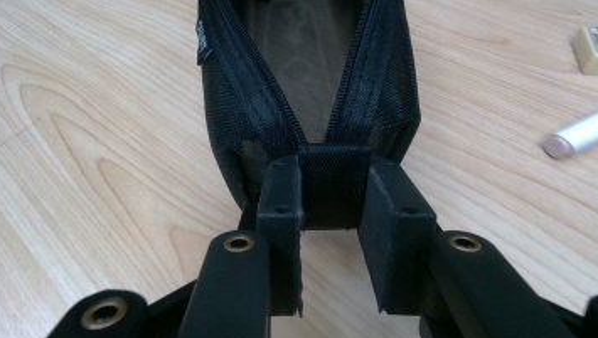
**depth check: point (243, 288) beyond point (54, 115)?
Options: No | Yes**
No

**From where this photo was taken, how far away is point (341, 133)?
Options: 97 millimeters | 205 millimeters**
97 millimeters

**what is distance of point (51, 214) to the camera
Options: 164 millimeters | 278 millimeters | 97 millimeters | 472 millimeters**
164 millimeters

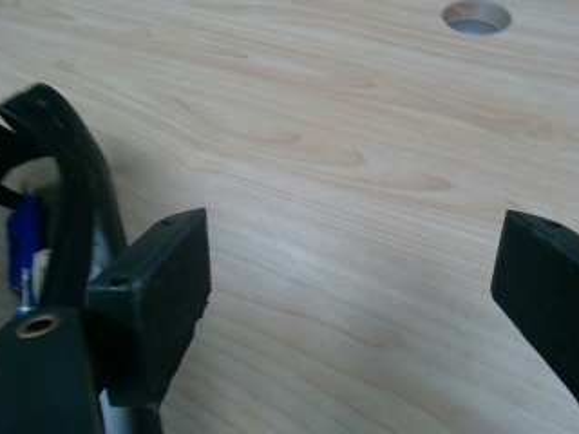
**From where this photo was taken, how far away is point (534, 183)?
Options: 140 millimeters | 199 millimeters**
199 millimeters

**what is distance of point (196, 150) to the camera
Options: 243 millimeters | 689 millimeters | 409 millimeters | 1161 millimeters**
243 millimeters

